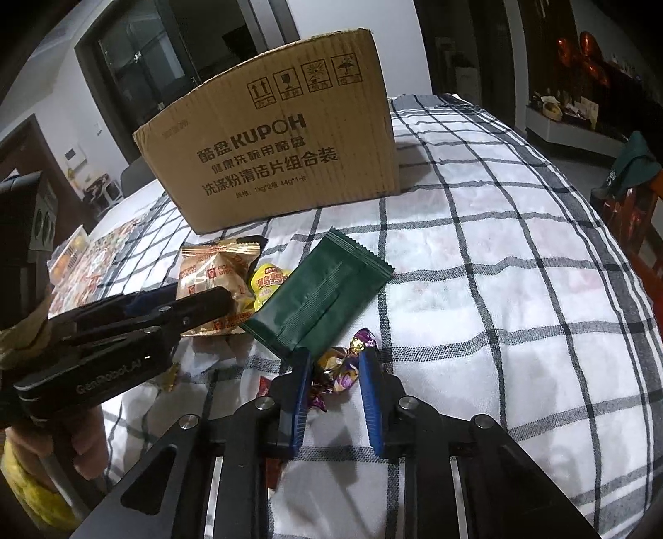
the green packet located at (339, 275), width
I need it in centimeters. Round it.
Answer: Around 5cm
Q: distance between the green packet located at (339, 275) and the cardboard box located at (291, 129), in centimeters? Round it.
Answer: Around 12cm
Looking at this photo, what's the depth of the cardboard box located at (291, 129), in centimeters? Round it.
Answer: Around 17cm
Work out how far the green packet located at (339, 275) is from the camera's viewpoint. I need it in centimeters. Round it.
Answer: Around 16cm
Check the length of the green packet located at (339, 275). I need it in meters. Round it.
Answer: Around 0.09m
